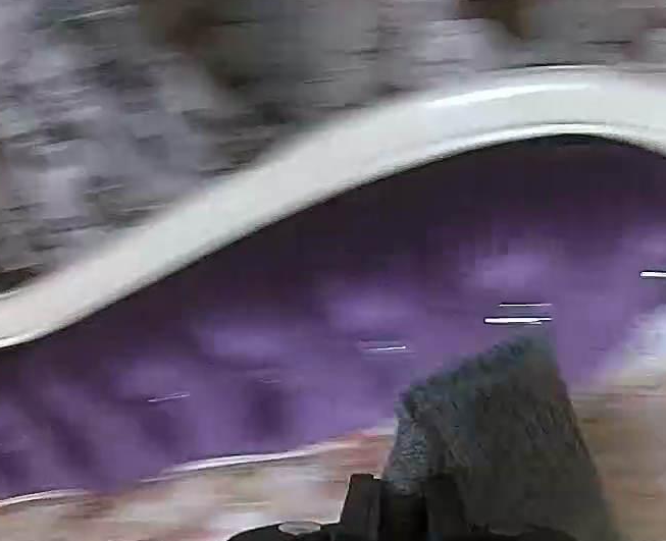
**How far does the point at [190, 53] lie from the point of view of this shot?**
0.501 meters

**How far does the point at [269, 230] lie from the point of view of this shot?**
0.545 meters

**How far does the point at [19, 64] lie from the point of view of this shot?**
0.503 meters

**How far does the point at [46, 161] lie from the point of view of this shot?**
0.557 meters

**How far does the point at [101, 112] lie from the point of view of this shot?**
0.523 meters

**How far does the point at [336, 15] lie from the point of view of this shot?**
0.484 meters

